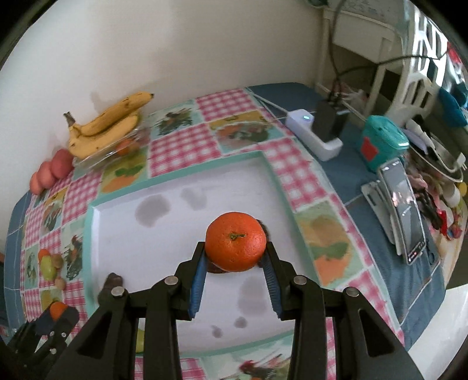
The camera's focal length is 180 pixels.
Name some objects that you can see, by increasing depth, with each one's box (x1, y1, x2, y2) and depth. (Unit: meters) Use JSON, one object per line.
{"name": "black power adapter", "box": [311, 100, 350, 143], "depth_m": 0.224}
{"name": "white tray", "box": [83, 152, 316, 356], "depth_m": 0.233}
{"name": "yellow banana", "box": [66, 111, 139, 159], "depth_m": 0.262}
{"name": "yellow banana", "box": [75, 92, 154, 136], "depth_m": 0.274}
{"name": "white power strip", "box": [285, 109, 343, 161], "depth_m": 0.295}

